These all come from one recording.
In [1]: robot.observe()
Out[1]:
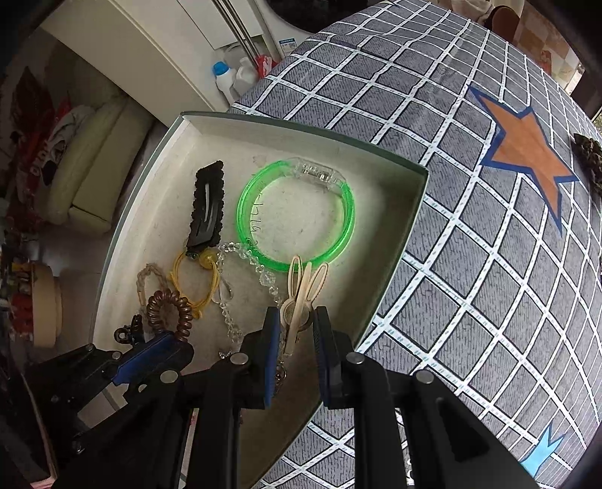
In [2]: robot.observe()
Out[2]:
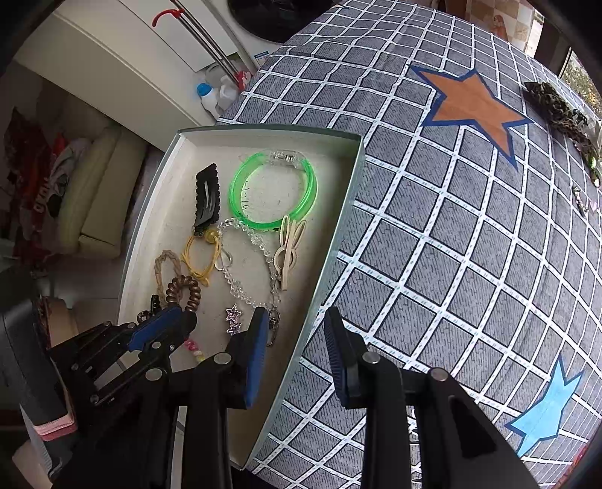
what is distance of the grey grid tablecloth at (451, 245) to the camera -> 14.7 cm.
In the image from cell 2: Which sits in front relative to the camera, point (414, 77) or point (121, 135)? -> The closer one is point (414, 77).
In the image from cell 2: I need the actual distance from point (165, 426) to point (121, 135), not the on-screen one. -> It comes to 130.9 cm.
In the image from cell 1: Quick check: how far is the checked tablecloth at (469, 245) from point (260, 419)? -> About 19.2 cm apart.
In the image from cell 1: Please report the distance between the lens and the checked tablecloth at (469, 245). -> About 12.3 cm from the camera.
